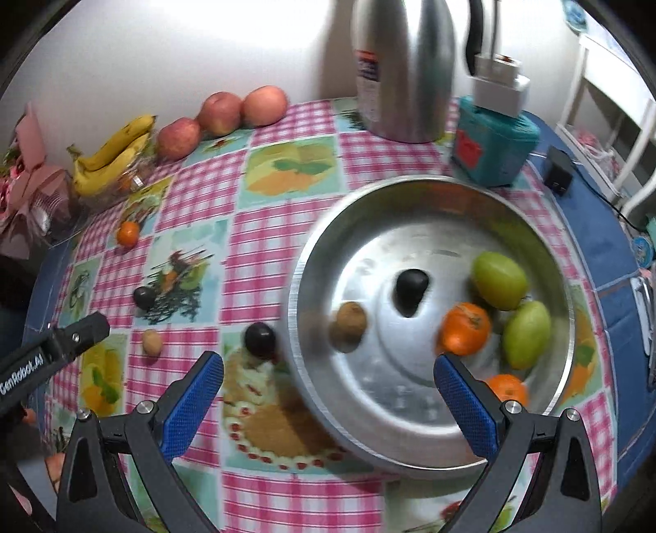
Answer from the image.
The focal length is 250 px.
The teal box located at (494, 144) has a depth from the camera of 17.2 centimetres.
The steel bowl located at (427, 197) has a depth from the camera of 20.4 centimetres.
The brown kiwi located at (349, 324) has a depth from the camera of 16.6 centimetres.
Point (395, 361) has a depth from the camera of 17.2 centimetres.
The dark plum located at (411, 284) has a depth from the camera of 17.1 centimetres.
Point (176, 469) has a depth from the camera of 14.6 centimetres.
